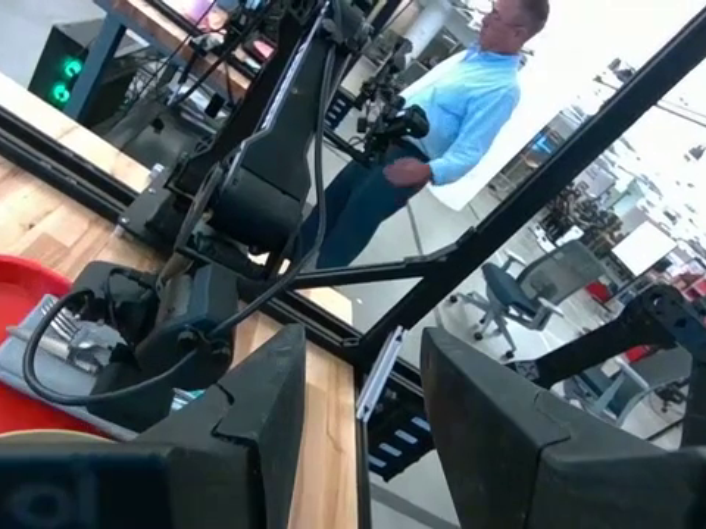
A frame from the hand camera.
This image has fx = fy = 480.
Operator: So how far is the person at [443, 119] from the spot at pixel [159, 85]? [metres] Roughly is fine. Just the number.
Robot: 1.6
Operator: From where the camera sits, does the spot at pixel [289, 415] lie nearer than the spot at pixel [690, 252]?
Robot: Yes.
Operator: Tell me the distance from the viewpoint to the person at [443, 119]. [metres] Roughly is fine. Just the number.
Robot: 1.7
